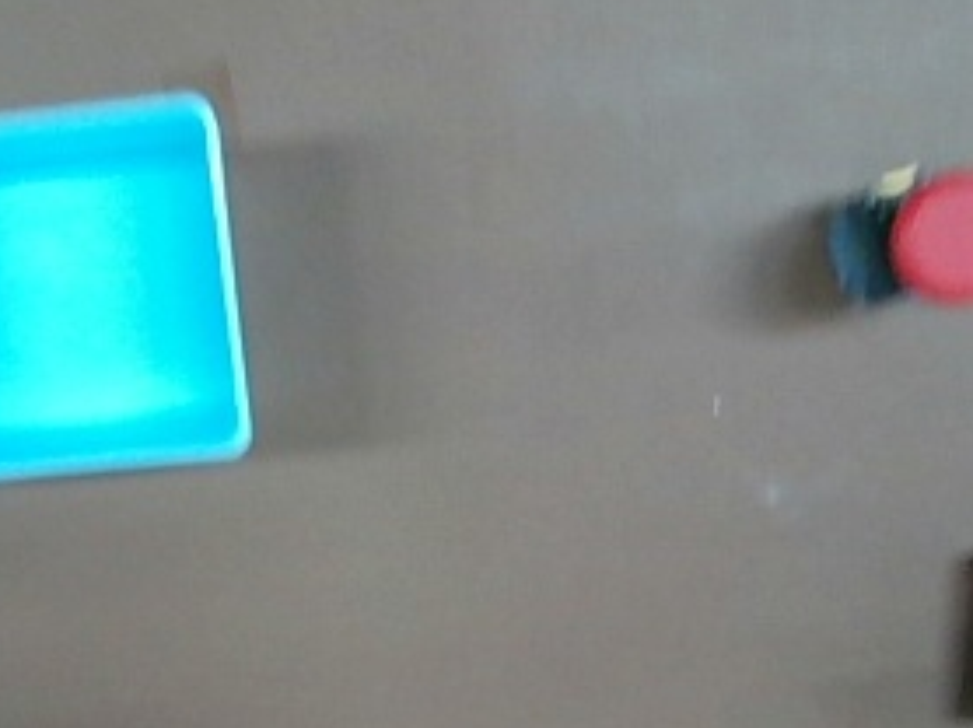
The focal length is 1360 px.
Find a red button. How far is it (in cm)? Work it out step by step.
Location: (960, 229)
Edge pixels: (957, 173), (957, 302)
Size in the image = 302 − 173 = 129 px
True size ≈ 3.8 cm
Depth = focal length × true size ÷ size in the image = 1360 × 3.8 ÷ 129 = 40.1 cm
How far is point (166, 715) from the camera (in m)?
0.52
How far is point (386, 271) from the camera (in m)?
0.48
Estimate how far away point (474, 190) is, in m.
0.48
